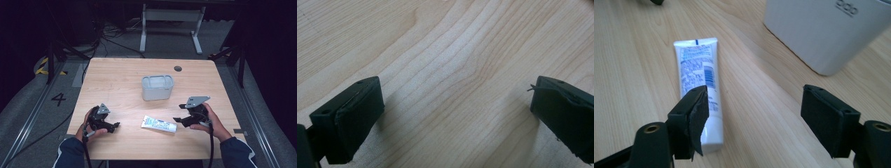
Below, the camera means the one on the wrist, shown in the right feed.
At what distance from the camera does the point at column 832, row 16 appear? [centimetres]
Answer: Depth: 15.3 centimetres.
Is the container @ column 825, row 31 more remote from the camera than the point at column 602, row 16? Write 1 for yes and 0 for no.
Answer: 0
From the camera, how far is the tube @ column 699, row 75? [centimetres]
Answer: Depth: 17.1 centimetres.
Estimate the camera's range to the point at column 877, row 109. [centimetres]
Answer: It's about 19.6 centimetres away.
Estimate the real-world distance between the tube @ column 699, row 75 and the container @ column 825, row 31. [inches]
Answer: About 5.9 inches.
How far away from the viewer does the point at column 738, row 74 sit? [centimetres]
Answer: The depth is 20.9 centimetres.
